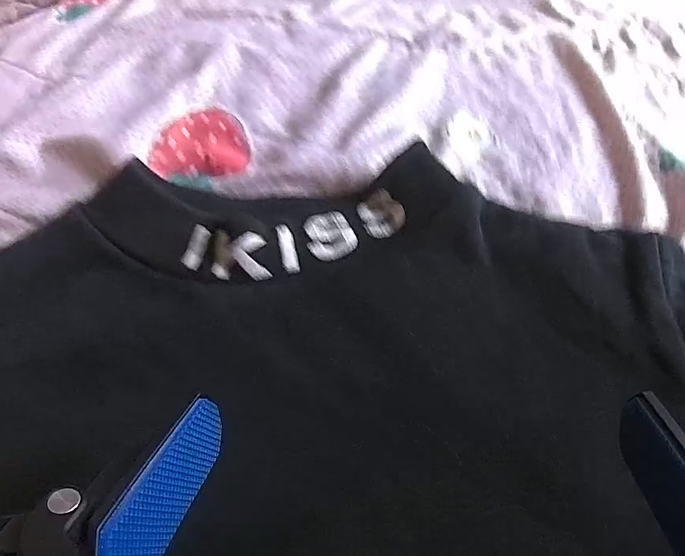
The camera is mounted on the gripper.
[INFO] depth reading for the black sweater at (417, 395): 167 millimetres.
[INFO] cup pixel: Not in this picture.
